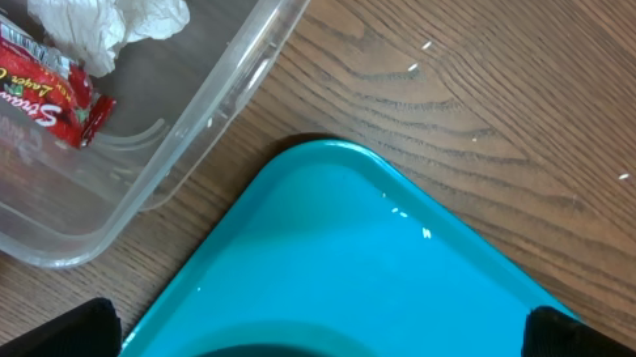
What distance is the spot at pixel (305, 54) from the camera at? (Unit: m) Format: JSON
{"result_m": 0.237}
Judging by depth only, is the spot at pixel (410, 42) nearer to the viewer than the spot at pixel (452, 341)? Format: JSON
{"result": true}
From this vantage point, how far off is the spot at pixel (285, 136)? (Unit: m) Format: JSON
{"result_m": 0.244}
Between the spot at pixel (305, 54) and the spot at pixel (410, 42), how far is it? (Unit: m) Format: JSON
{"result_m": 0.061}
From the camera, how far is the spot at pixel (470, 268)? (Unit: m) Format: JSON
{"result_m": 0.271}
